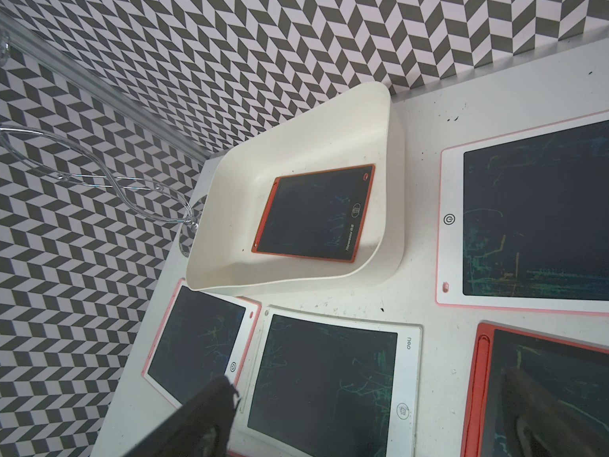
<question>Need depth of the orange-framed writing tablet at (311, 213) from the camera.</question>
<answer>Looks like 43.6 cm.</answer>
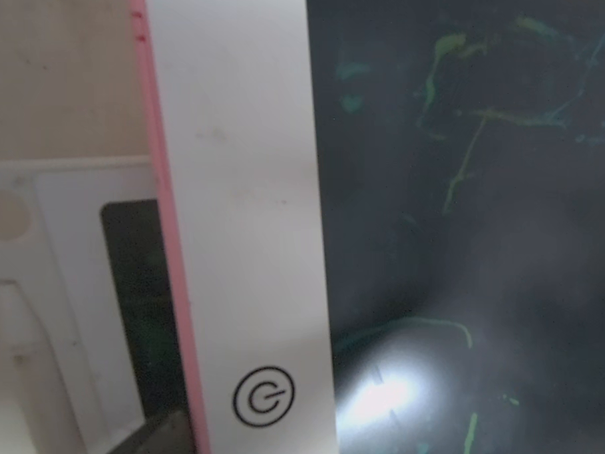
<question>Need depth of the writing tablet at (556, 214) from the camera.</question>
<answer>Looks like 12.2 cm.</answer>
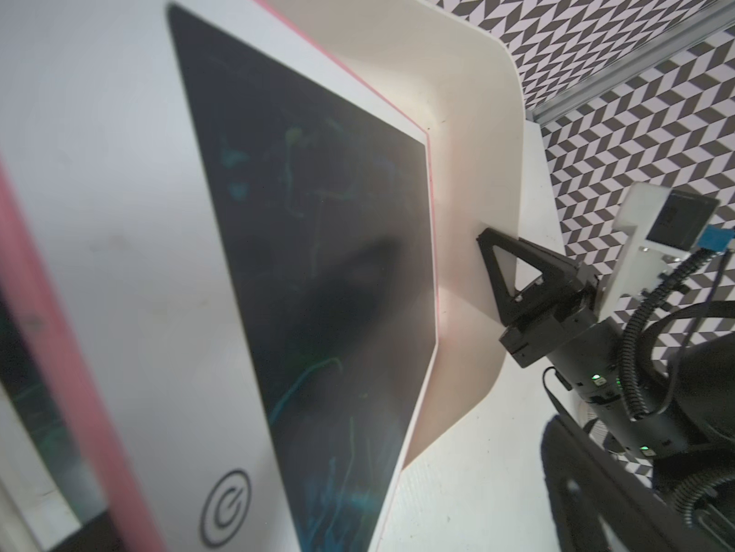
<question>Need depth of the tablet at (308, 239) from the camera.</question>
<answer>Looks like 9.5 cm.</answer>
